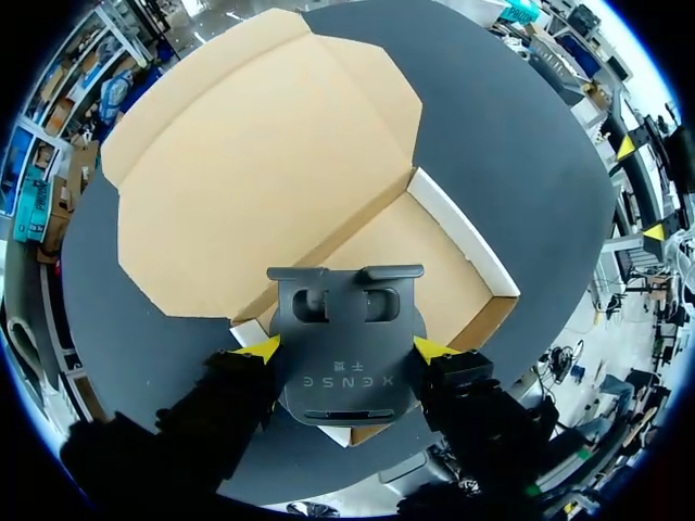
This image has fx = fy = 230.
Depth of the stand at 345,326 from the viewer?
Around 8.9 cm
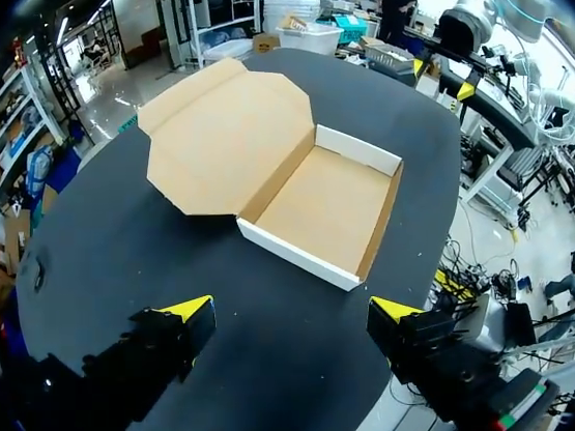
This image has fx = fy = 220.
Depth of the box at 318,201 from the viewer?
Around 28.0 cm
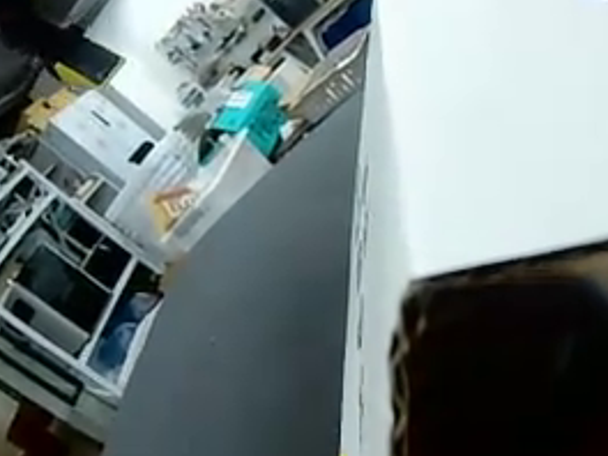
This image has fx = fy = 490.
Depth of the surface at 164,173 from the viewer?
Around 194.0 cm
